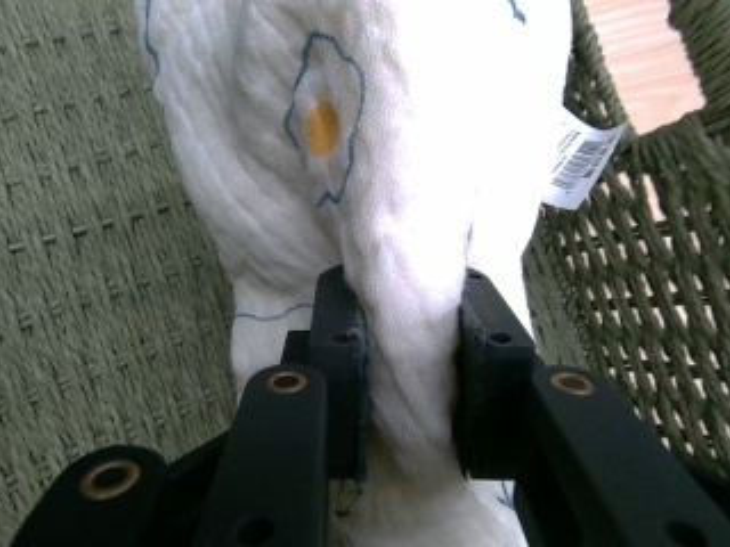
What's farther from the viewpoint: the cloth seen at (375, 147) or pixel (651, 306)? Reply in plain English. I'd go with pixel (651, 306).
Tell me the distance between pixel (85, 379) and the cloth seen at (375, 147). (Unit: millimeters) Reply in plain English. Estimated: 149 mm.
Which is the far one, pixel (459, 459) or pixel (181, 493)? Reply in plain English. The more distant is pixel (459, 459).
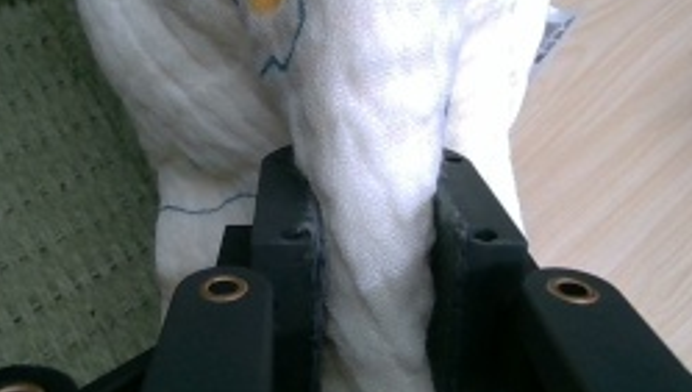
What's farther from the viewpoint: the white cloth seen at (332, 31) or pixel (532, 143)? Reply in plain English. I'd go with pixel (532, 143).
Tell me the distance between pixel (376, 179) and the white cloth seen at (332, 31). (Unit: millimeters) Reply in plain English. Estimated: 21 mm.
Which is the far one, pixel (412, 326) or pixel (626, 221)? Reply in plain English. The more distant is pixel (626, 221).
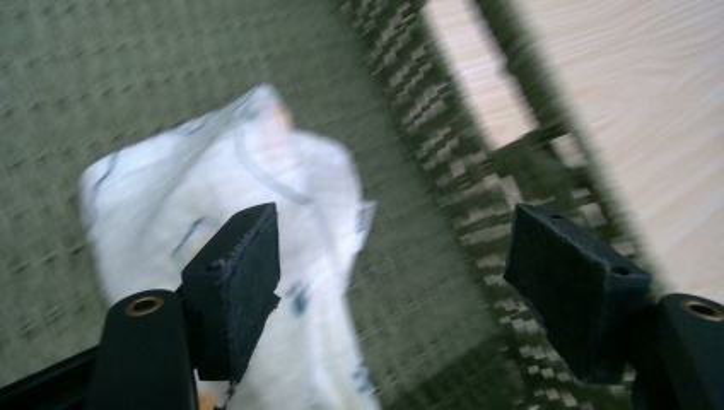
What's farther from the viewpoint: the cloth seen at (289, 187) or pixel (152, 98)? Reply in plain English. I'd go with pixel (152, 98).
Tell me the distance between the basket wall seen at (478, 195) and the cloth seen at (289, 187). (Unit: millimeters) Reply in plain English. Estimated: 102 mm.
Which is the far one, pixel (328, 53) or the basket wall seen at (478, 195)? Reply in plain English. The more distant is pixel (328, 53).
